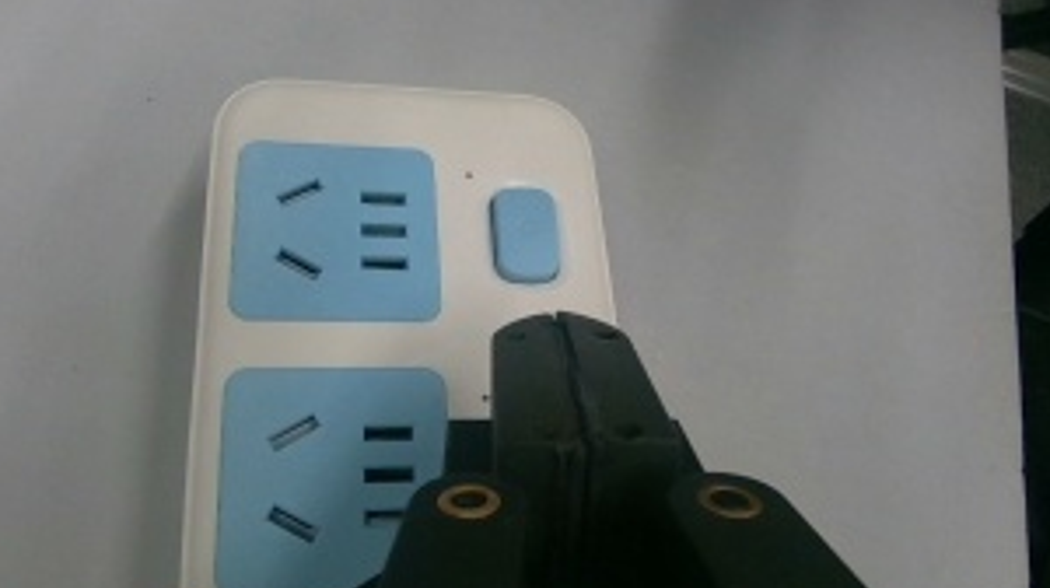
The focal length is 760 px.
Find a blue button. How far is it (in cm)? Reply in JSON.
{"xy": [526, 225], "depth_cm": 13.5}
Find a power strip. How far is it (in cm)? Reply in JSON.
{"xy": [404, 215], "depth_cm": 13.3}
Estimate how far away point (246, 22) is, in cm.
17.8
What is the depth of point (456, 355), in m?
0.125
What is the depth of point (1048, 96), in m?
1.104
